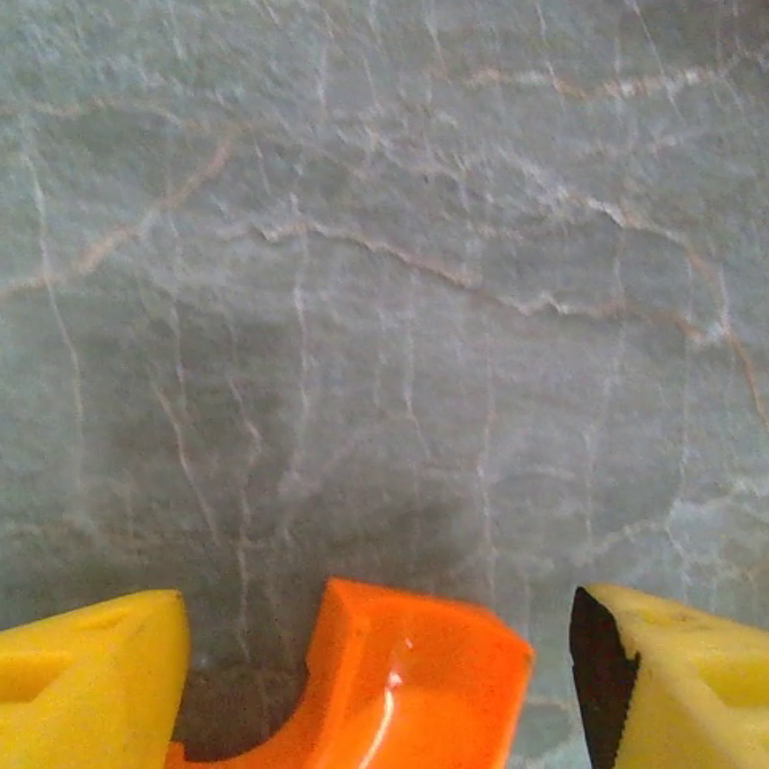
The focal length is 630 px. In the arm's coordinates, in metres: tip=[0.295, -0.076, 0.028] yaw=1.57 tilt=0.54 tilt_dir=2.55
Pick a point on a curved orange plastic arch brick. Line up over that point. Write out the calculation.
Curved orange plastic arch brick: pixel (415, 689)
Going straight down, the gripper lands at: (366, 608)
Offset right in the image ~ 0.009 m
Offset up in the image ~ -0.014 m
Image right, in the arm's axes = (cos(yaw), sin(yaw)) = (cos(1.57), sin(1.57)) = (0.001, 1.000)
Image up, in the arm's axes = (-sin(yaw), cos(yaw)) = (-1.000, 0.001)
Move = offset right * image right + offset up * image up = 0.009 * (0.001, 1.000) + (-0.014) * (-1.000, 0.001) = (0.014, 0.009) m
Target = tip + move = (0.295, -0.076) + (0.014, 0.009) = (0.309, -0.067) m
Distance to move = sqrt(0.014**2 + 0.009**2) = 0.017 m
Lined up already (within 0.02 m)? 0.017 < 0.02, so yes
